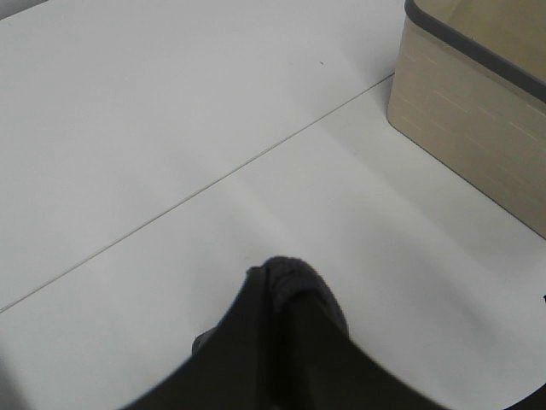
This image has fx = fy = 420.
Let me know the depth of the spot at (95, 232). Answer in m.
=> Seen from the camera, the spot at (95, 232) lies at a depth of 0.591 m.
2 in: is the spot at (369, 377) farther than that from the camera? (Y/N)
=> Y
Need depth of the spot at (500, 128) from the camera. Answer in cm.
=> The spot at (500, 128) lies at roughly 50.3 cm from the camera.
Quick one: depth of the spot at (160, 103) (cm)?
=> The camera is separated from the spot at (160, 103) by 71.5 cm.
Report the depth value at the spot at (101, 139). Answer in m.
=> In this image, the depth of the spot at (101, 139) is roughly 0.678 m.
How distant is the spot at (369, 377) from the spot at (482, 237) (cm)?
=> distance from the spot at (482, 237) to the spot at (369, 377) is roughly 56.7 cm
